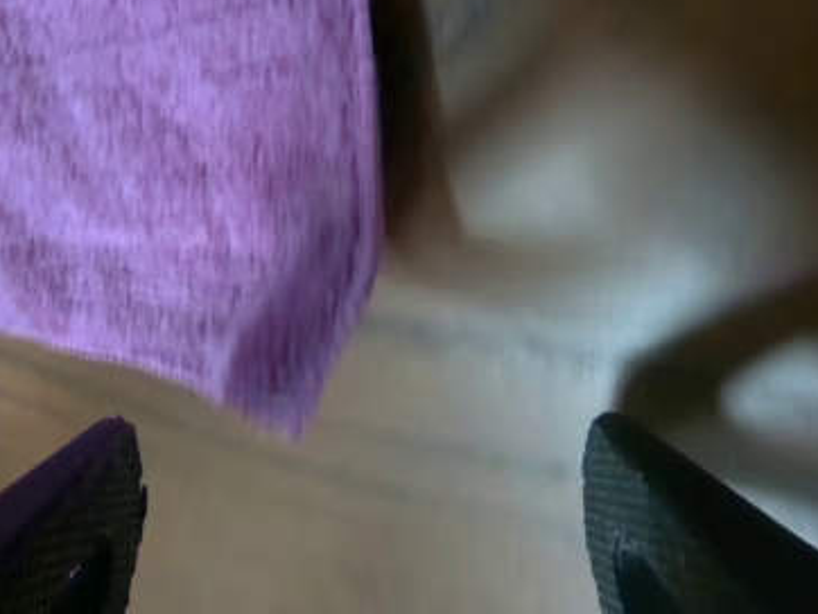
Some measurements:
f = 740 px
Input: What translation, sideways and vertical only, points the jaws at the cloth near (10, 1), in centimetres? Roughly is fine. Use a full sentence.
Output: To line the gripper up with the cloth near (10, 1), it should move 6 cm to the left and 5 cm up.
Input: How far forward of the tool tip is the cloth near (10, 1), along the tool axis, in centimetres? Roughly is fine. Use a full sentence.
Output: Ignoring sideways offset, the cloth near (10, 1) is ahead of the fingertips along the gripper's axis by 6 cm.
